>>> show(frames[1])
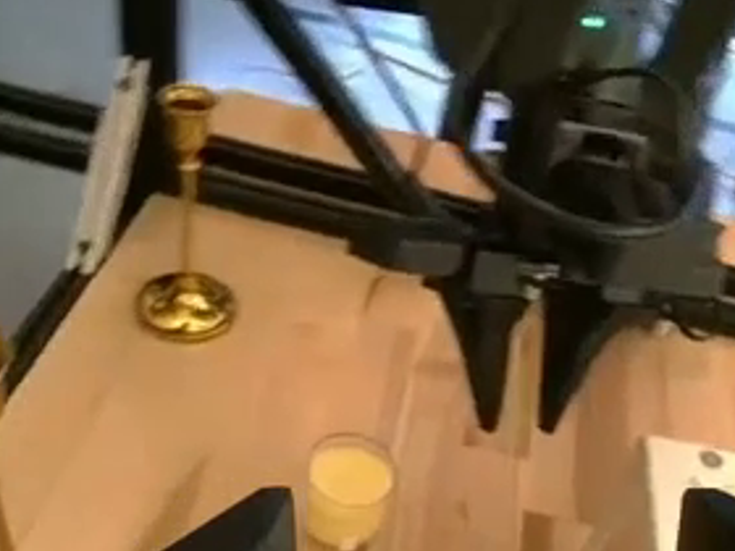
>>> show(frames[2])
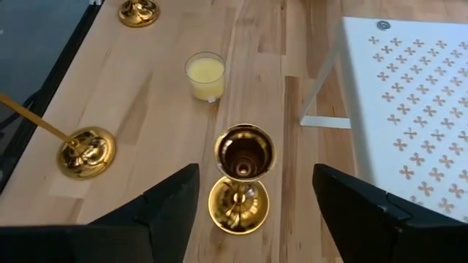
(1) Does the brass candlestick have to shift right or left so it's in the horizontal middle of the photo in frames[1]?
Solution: right
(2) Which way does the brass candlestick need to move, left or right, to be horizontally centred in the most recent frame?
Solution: right
